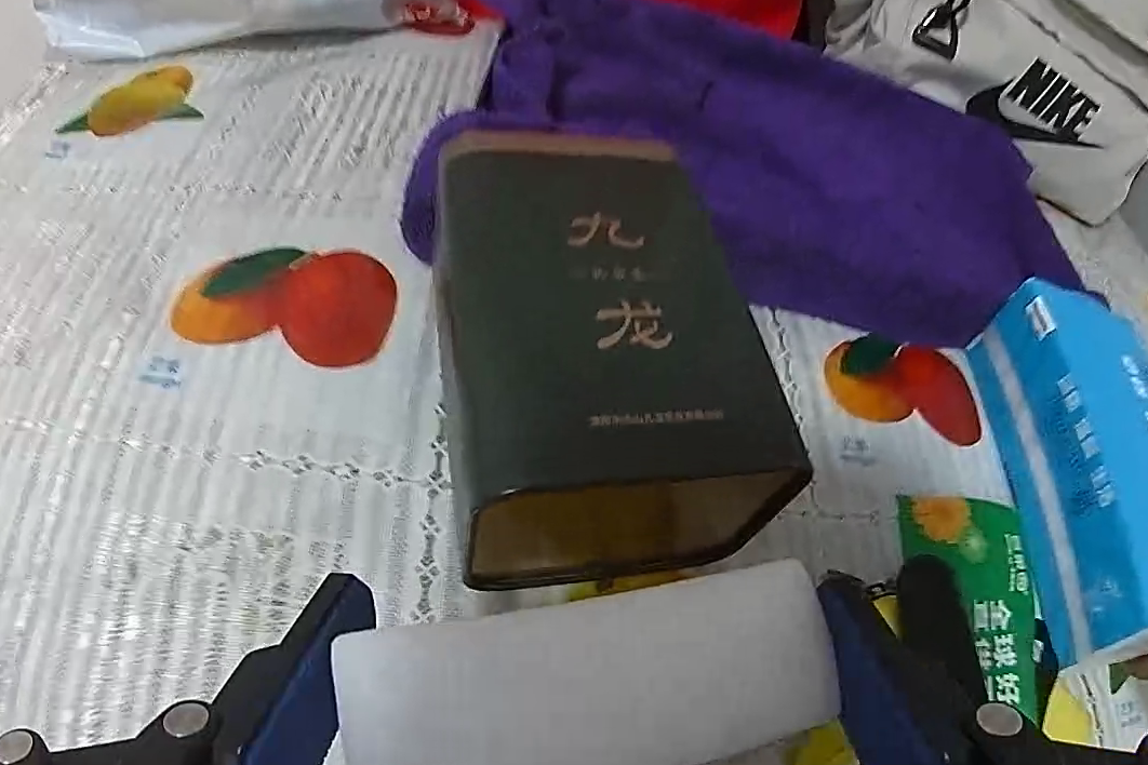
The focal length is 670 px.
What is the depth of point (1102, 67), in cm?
35.0
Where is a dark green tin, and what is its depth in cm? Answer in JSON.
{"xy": [602, 350], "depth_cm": 15.0}
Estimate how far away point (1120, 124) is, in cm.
37.2
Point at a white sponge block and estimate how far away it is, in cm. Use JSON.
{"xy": [586, 723], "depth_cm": 8.6}
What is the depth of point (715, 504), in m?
0.154
